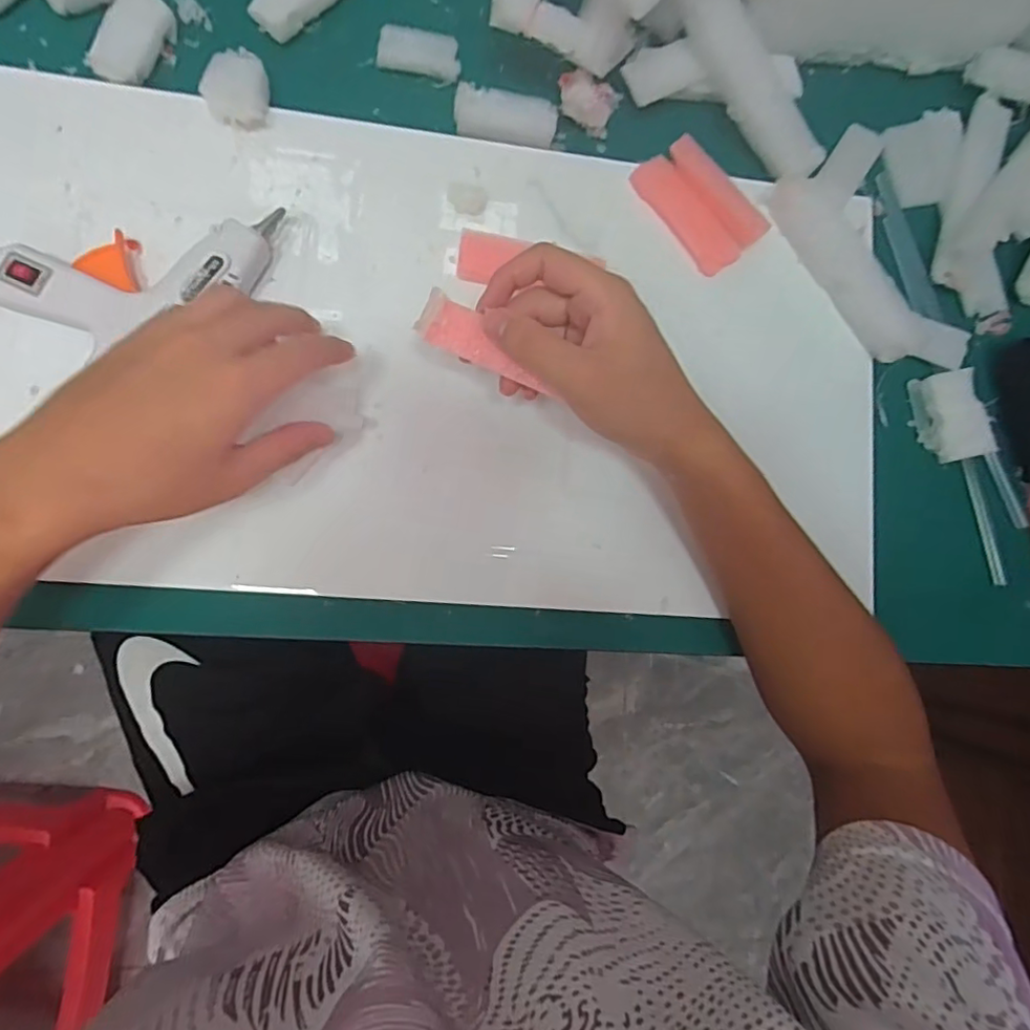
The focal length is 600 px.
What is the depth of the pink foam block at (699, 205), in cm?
39.5
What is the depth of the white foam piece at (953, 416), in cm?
40.6
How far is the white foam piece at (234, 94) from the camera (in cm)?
36.4
